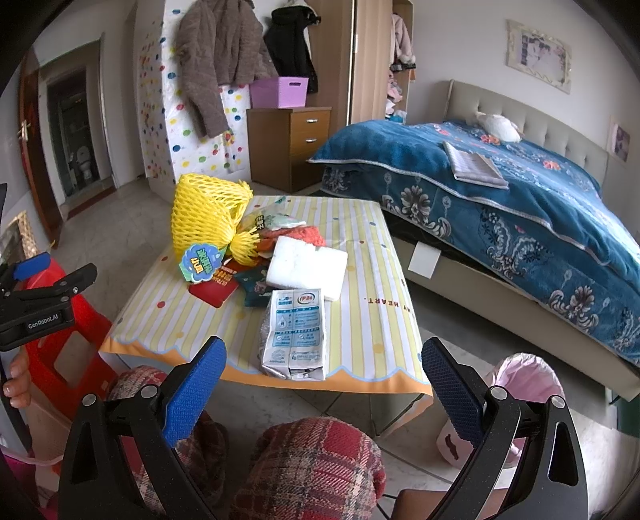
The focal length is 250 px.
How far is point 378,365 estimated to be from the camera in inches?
10.58

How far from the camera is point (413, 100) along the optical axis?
1980mm

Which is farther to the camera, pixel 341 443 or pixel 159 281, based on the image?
pixel 159 281

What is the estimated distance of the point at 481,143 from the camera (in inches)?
49.82

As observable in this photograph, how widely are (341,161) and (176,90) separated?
1203mm

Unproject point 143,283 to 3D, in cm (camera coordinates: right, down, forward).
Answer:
(-31.7, 1.9, 35.0)

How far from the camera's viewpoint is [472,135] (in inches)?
56.52

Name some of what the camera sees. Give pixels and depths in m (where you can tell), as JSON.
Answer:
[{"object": "yellow foam net", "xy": [206, 212]}, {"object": "blue blanket", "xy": [500, 200], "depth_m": 0.464}, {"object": "red packet", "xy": [212, 286], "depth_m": 0.341}, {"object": "striped cloth", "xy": [368, 320], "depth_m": 0.319}, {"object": "white foam block", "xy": [306, 266], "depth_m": 0.321}, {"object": "red plastic stool", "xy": [60, 348]}]

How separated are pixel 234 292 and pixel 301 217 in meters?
0.25

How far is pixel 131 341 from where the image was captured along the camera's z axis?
0.854ft

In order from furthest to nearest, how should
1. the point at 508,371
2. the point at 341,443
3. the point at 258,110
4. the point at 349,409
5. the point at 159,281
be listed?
the point at 258,110
the point at 349,409
the point at 508,371
the point at 159,281
the point at 341,443

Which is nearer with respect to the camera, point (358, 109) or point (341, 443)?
point (341, 443)

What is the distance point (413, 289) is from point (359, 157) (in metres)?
0.59

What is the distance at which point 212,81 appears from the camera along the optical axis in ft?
3.16

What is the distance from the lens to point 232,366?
0.26 metres

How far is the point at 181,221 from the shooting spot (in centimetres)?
31.6

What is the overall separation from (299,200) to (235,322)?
1.245 ft

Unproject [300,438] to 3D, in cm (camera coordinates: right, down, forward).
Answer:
(-2.1, 14.7, 18.3)
